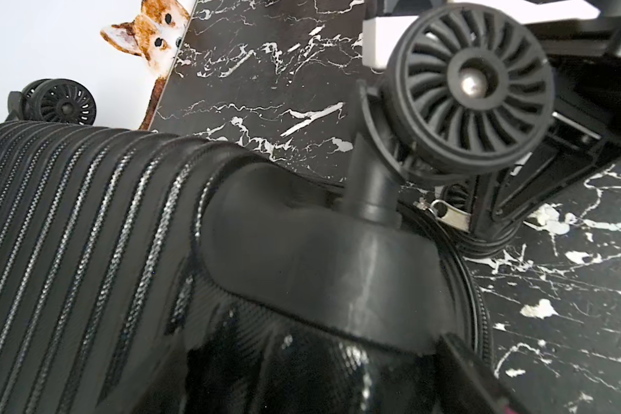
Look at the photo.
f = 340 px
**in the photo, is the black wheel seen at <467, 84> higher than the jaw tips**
yes

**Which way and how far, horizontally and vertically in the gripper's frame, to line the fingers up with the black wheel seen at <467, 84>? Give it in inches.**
1.7 to the right, 2.4 up

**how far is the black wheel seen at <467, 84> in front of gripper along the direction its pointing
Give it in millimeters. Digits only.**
35

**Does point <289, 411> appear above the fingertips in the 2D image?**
no

